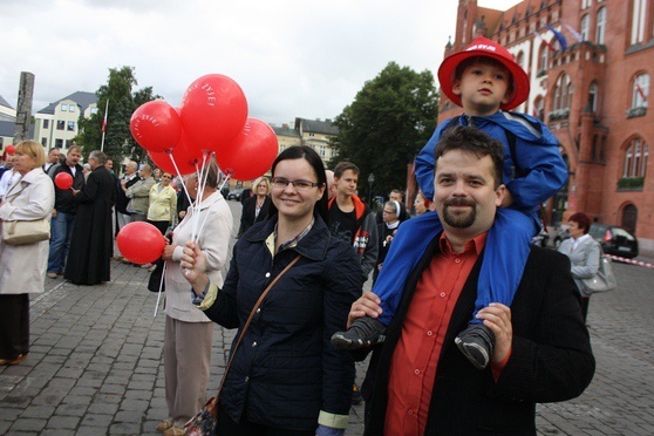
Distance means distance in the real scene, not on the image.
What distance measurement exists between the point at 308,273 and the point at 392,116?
53.0 meters

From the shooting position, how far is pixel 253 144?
3752 millimetres

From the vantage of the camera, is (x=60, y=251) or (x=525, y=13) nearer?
(x=60, y=251)

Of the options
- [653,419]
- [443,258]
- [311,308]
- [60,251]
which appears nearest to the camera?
[443,258]

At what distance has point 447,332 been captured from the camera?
192 cm

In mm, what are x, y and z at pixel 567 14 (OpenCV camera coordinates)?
(18385, -15526, 41151)

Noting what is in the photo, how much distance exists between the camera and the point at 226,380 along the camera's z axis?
2676 mm

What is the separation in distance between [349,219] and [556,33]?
36.5 m

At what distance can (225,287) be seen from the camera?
2.95 metres

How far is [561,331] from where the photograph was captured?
1.86 m

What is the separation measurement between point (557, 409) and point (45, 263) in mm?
5346

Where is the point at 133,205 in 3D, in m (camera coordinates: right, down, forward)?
(-4.30, -0.27, 12.02)

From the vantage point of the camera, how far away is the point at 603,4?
3683 centimetres

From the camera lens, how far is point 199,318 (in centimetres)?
405

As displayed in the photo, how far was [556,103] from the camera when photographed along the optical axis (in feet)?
129

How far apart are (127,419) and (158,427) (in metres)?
0.36

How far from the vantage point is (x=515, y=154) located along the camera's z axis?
2518 mm

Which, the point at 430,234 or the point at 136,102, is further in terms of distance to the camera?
the point at 136,102

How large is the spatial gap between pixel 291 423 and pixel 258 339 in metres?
0.41

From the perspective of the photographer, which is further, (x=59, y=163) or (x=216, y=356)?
(x=59, y=163)

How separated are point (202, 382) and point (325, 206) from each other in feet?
6.67

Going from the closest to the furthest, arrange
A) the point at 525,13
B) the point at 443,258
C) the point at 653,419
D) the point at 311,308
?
the point at 443,258 < the point at 311,308 < the point at 653,419 < the point at 525,13

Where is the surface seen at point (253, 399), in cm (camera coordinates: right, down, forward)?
(-34, 84, 254)
